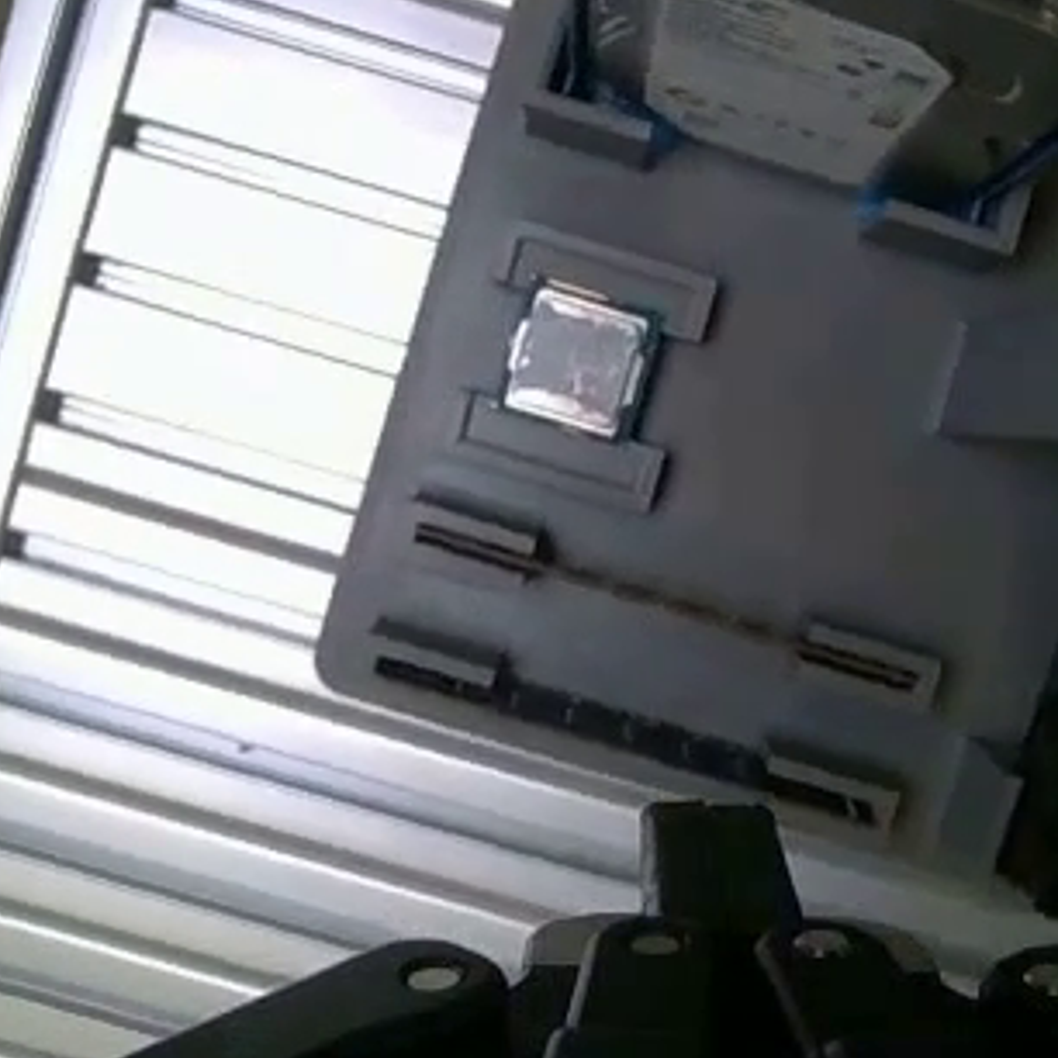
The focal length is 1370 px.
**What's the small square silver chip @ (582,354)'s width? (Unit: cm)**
3.4 cm.

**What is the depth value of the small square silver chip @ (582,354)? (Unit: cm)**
35.5 cm.

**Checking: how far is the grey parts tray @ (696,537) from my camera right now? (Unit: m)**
0.367 m.

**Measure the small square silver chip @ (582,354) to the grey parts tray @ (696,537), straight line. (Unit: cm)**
5.8 cm.

